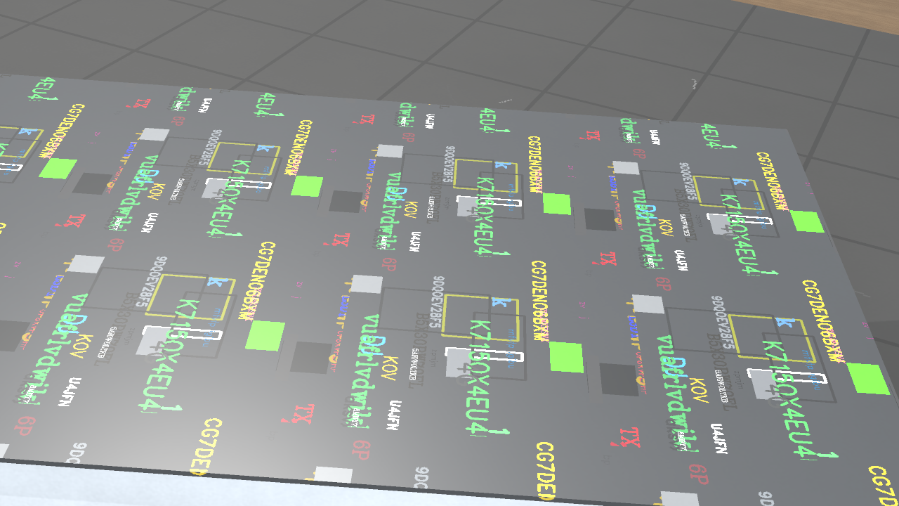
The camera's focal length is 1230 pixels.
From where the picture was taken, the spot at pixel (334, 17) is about 42.3 cm away.
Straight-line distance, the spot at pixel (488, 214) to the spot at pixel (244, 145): 6.4 cm.
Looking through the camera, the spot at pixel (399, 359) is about 23.2 cm away.
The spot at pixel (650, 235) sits 27.4 cm from the camera.
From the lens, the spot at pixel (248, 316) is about 24.1 cm away.
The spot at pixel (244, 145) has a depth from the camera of 29.9 cm.
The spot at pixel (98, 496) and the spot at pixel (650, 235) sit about 13.1 cm from each other.
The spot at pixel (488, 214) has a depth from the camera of 27.8 cm.
